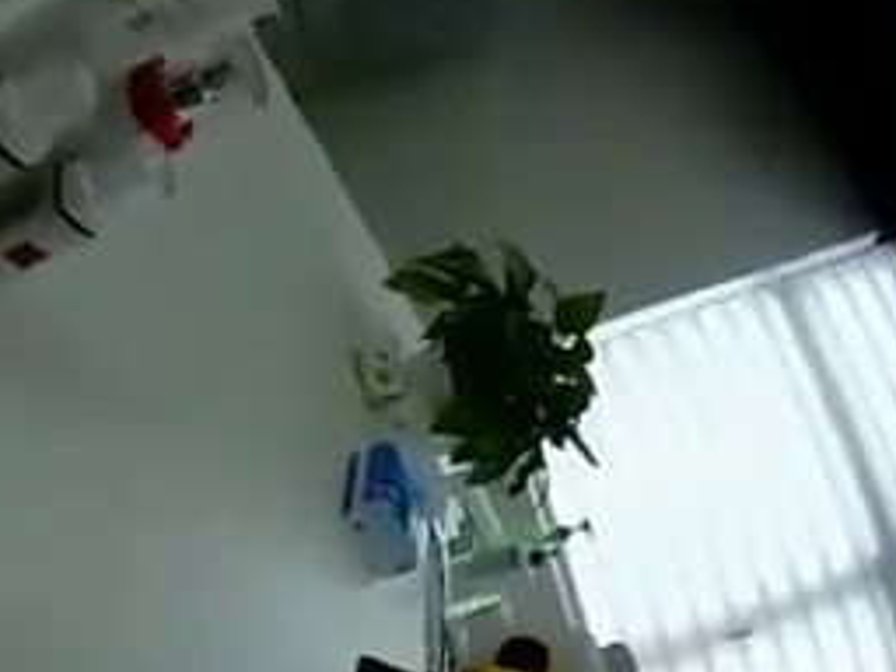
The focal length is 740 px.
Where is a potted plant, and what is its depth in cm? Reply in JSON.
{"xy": [509, 337], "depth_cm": 107.2}
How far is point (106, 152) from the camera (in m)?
0.264
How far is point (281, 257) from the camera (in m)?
0.862
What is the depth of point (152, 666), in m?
0.345
